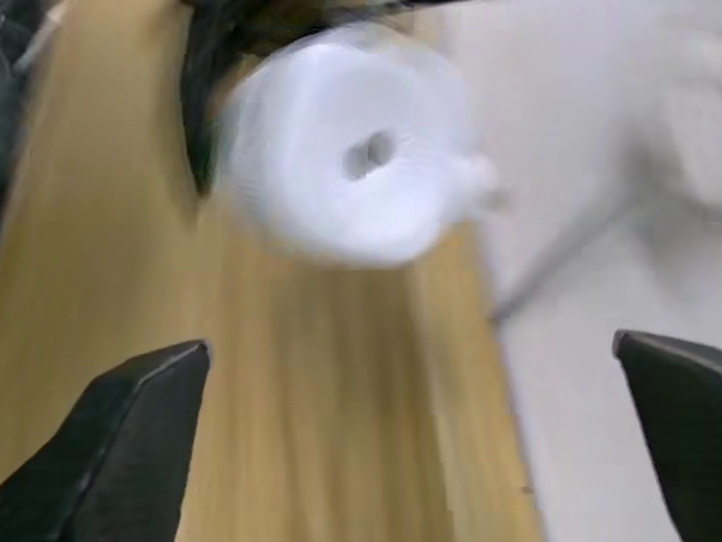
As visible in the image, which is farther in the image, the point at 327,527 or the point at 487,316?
the point at 487,316

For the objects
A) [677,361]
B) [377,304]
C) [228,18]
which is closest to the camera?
[677,361]

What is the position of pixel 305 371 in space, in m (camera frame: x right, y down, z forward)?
(-0.031, 0.058, 0.329)

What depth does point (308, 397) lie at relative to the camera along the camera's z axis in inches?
12.64

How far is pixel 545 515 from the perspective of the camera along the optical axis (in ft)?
1.130

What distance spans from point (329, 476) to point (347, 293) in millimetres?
115

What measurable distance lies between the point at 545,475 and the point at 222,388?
206 mm

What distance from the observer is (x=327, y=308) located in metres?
0.357

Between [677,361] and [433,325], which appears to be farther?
[433,325]

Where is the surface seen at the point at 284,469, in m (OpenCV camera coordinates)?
(-0.039, 0.102, 0.295)

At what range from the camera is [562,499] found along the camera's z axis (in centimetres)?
34.8

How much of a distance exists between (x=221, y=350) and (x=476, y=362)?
16.2 cm

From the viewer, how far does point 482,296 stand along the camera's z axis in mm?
405

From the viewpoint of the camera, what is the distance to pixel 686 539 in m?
0.082

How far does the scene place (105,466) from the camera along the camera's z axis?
0.062 m

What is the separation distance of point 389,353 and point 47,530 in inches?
12.03

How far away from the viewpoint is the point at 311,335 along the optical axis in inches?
13.51

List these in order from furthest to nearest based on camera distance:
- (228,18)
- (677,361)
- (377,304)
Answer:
(377,304) > (228,18) > (677,361)

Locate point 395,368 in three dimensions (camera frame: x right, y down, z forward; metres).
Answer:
(0.021, 0.060, 0.352)

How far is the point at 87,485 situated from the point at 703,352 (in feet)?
0.276

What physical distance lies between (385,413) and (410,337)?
0.185 ft

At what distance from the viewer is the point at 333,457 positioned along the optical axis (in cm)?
30.8
